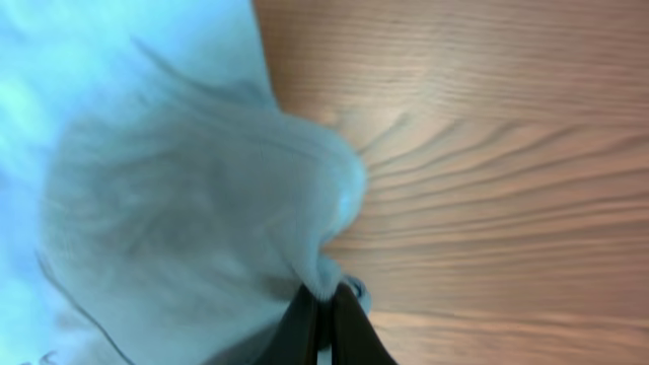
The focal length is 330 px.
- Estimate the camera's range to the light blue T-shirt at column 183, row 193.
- It's 18.7 cm away.
